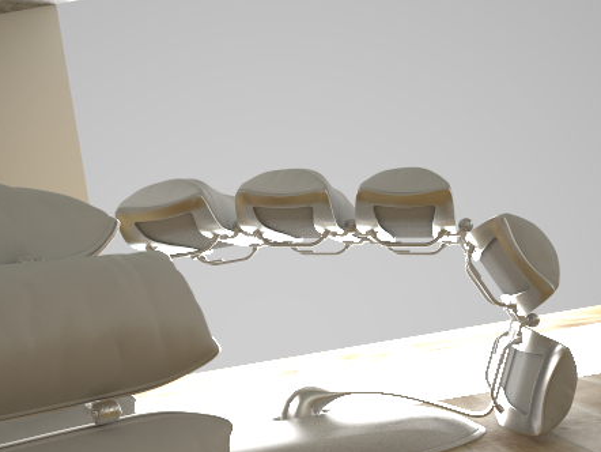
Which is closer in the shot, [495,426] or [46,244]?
[46,244]

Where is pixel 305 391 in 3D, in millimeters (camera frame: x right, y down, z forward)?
(7, 251, 1819)

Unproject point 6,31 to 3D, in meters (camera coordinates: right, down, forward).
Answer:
(-1.87, -1.22, 7.70)

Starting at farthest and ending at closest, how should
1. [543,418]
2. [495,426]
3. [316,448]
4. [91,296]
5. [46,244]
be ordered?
[495,426] > [316,448] > [543,418] > [46,244] > [91,296]

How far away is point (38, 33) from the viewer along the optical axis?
25.2 ft

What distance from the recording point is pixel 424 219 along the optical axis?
5.29 feet

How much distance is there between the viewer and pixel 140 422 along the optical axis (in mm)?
1113

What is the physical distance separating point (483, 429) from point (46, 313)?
0.96 metres

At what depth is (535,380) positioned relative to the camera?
5.07 feet

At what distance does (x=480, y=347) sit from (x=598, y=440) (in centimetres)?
302

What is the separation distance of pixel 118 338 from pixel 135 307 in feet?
0.12

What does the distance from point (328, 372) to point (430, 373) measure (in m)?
1.20

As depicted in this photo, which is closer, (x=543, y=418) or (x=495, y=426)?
(x=543, y=418)

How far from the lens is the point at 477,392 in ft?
8.21

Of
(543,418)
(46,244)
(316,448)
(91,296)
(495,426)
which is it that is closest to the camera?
(91,296)

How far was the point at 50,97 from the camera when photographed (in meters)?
7.66

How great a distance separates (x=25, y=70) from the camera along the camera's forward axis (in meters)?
7.68

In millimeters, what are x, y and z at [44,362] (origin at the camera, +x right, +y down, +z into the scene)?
(-211, 112, 982)

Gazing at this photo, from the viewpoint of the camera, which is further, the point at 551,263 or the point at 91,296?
the point at 551,263

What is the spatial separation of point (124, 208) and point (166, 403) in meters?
2.76

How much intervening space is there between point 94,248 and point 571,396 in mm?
679

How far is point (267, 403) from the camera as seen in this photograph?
3312mm

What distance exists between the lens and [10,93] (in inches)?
302
